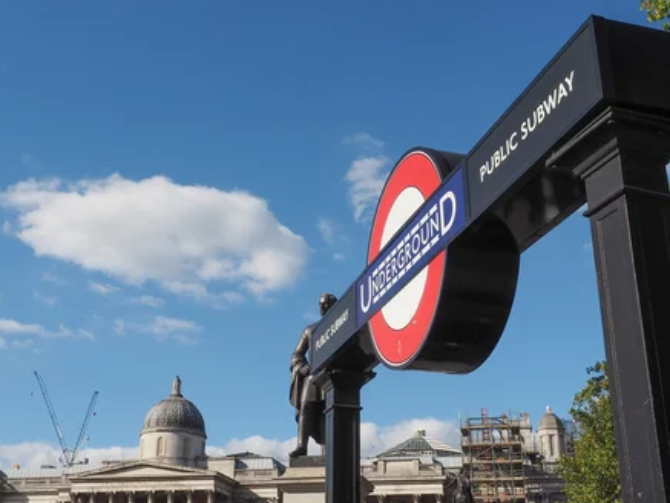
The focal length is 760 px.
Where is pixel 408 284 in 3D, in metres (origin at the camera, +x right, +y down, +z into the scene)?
(0.52, 0.23, 5.39)

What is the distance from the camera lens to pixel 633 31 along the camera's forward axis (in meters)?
3.53

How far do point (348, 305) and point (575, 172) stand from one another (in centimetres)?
336

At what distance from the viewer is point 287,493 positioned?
14.1 metres

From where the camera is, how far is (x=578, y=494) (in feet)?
136

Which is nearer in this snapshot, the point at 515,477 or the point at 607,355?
the point at 607,355

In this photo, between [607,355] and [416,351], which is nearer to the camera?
[607,355]

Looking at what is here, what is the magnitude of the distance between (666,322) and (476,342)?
2019mm

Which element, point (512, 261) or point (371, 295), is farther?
point (371, 295)

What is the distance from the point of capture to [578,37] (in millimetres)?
3583

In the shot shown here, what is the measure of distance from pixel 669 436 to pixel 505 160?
5.68ft

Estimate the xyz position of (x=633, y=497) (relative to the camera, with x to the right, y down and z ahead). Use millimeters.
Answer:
(1184, 976, 3044)

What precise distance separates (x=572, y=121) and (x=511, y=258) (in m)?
1.42

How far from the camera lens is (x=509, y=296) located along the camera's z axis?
4975 millimetres

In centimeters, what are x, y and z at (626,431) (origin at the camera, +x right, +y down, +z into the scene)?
(119, 74, 314)

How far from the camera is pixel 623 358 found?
3222 mm

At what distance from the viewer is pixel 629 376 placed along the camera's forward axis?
317cm

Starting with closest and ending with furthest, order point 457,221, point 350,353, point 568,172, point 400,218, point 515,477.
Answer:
point 568,172
point 457,221
point 400,218
point 350,353
point 515,477

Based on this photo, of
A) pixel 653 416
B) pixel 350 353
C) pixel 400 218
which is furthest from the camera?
pixel 350 353

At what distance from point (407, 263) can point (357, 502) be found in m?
2.70

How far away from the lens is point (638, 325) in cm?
316

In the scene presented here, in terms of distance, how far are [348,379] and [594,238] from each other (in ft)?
13.7

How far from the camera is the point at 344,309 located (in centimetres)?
692
